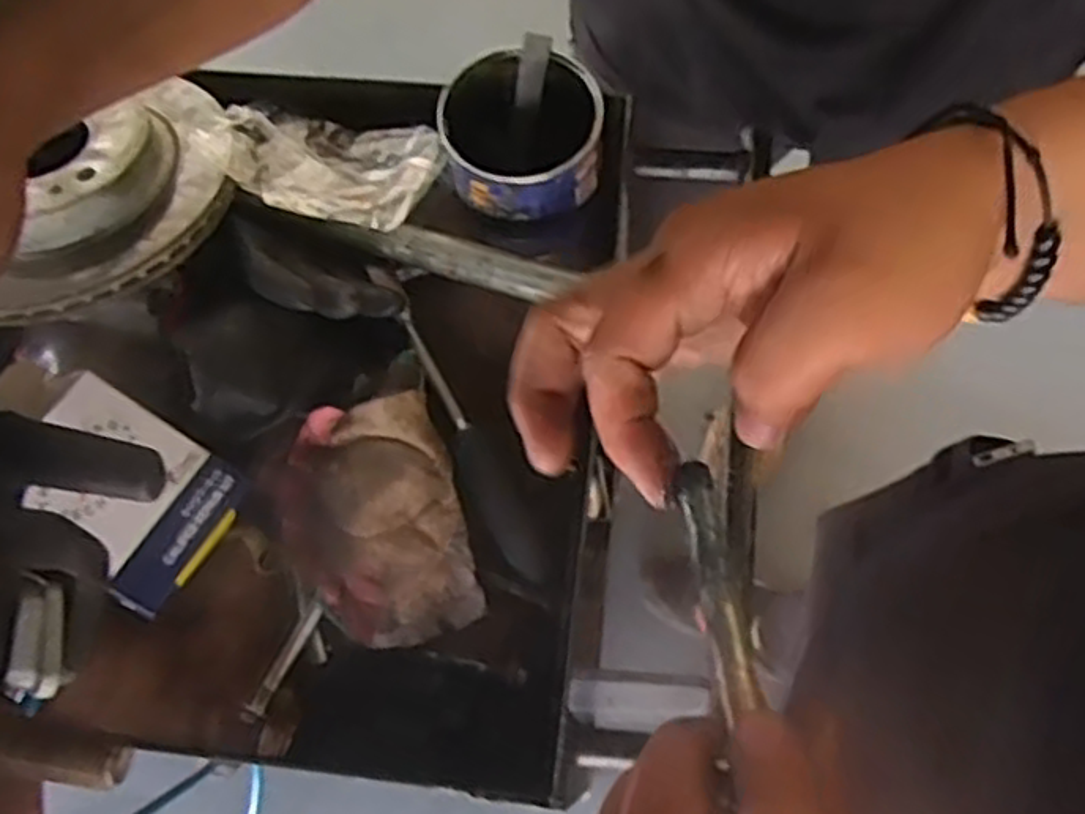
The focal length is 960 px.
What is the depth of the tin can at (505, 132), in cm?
61.3
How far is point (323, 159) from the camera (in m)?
0.615
